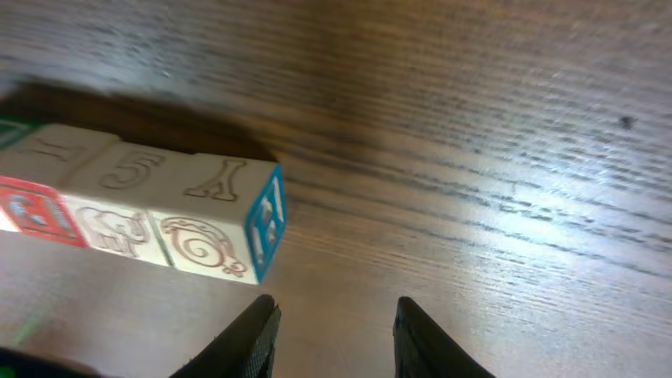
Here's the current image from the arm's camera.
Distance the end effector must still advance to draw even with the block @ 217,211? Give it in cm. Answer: 1.4 cm
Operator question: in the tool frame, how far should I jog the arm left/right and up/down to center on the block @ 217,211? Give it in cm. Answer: Left 3.3 cm / up 2.4 cm
